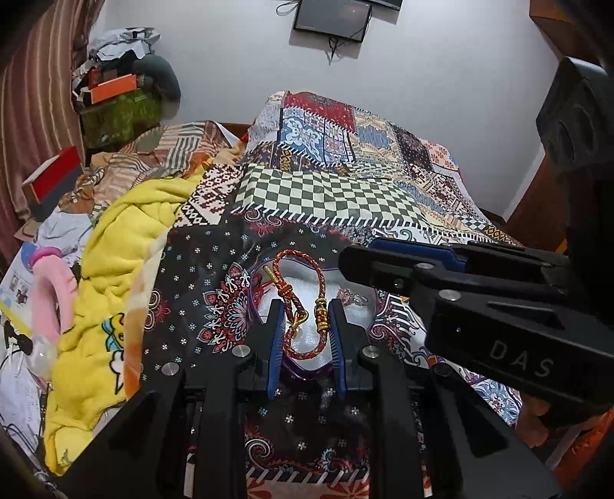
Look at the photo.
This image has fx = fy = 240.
From the lens, the point at (x=256, y=225) is about 24.2 centimeters away.
distance from the point at (x=378, y=85) to the point at (x=398, y=165) is roughly 95.6 centimeters
The point at (x=378, y=85) sits 117.0 centimeters from the camera.
The point at (x=502, y=161) and the point at (x=366, y=108) are 131.3 centimeters apart.
Judging by eye, the point at (x=325, y=87) is 121.0 centimeters from the camera.
The point at (x=325, y=87) and the point at (x=339, y=420) are 154.6 centimeters apart.
The depth of the point at (x=502, y=161) is 140.8 centimeters.
In this photo, of the point at (x=366, y=108) and the point at (x=398, y=165), the one closer to the camera is the point at (x=398, y=165).
